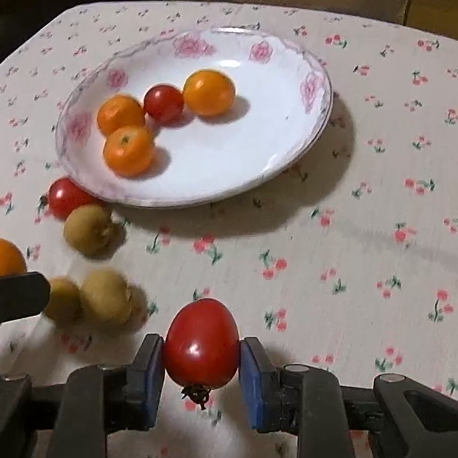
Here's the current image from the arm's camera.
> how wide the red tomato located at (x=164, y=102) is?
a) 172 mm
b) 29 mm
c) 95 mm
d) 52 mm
b)
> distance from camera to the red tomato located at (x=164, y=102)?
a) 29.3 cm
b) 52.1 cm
a)
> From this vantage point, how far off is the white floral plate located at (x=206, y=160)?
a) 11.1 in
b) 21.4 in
a)
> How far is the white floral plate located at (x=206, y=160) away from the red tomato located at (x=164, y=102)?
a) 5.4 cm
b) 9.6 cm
a)
